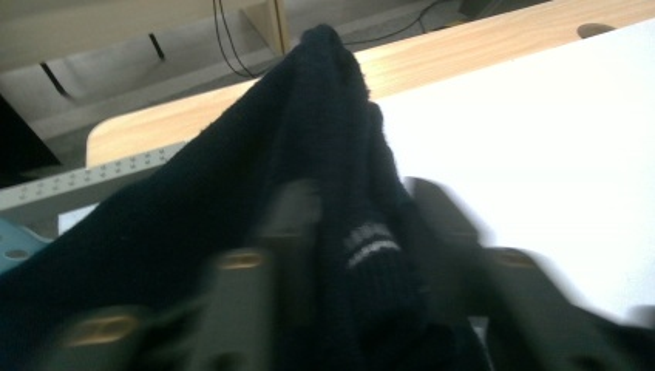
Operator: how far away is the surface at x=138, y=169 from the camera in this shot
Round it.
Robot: around 0.15 metres
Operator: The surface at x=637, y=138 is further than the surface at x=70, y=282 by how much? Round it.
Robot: around 0.14 metres
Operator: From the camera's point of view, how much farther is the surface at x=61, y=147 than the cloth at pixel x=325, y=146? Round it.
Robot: around 1.08 metres
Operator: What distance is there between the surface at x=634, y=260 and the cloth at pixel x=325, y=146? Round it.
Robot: around 0.22 metres
